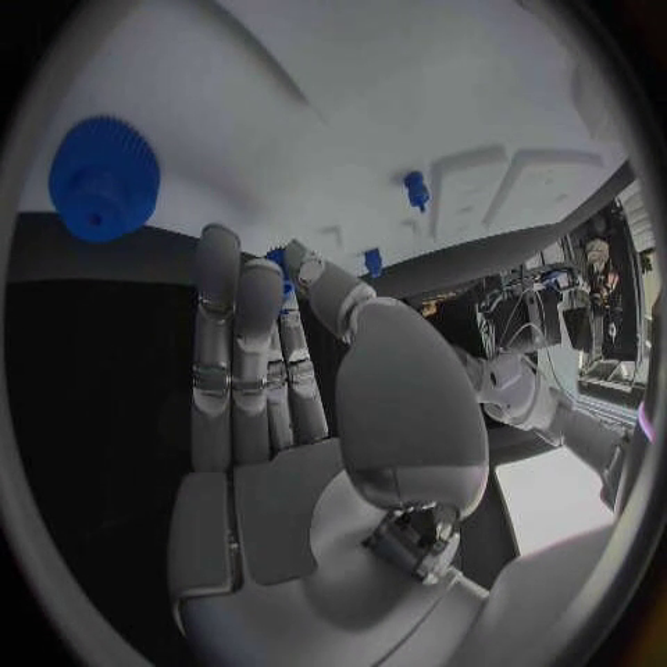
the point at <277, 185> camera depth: 95mm
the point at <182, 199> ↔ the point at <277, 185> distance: 58mm
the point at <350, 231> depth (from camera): 161mm
